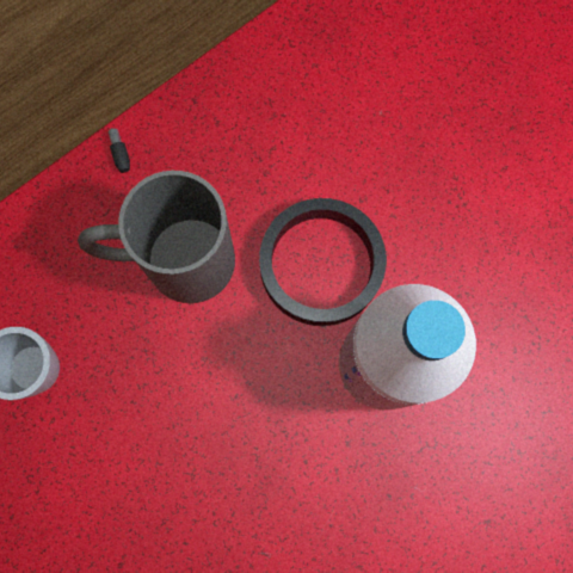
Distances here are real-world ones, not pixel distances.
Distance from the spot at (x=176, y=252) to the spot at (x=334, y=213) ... 12.5 centimeters
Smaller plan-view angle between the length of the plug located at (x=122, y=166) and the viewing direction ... 22 deg
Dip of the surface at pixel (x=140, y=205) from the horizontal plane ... 90 deg
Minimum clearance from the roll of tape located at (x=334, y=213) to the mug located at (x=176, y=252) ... 1.9 centimeters
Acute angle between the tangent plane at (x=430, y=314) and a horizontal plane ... 0 deg
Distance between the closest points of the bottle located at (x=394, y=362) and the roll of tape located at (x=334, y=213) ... 0.7 centimeters
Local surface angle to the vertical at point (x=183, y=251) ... 90 deg
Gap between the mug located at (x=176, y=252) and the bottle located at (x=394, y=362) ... 9.8 centimeters
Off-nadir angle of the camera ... 12 deg
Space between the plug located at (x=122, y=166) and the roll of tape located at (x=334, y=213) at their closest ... 12.1 centimeters
